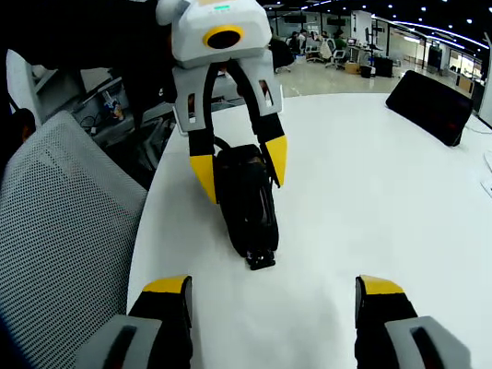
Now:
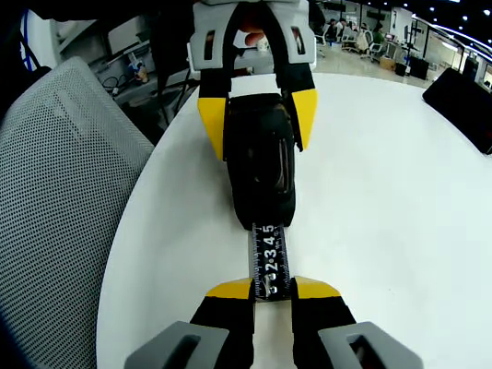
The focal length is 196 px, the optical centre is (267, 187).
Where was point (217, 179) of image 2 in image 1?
[210, 214]
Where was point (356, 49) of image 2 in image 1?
[320, 58]
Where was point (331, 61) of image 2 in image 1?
[297, 74]
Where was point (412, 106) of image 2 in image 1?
[377, 114]
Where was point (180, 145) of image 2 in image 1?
[170, 186]
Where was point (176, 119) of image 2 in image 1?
[162, 160]
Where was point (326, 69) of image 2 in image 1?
[293, 84]
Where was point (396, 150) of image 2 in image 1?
[364, 162]
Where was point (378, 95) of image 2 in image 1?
[343, 110]
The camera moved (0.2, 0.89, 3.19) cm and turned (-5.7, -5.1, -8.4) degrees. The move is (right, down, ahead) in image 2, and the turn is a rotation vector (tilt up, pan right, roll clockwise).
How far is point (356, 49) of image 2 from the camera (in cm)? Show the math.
Same point in image 1: (320, 58)
Lens distortion: too large to triangulate
Depth by eye ~ 360.0 cm
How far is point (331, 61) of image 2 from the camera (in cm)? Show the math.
Same point in image 1: (297, 74)
Lens distortion: too large to triangulate
Depth by eye ~ 319.2 cm
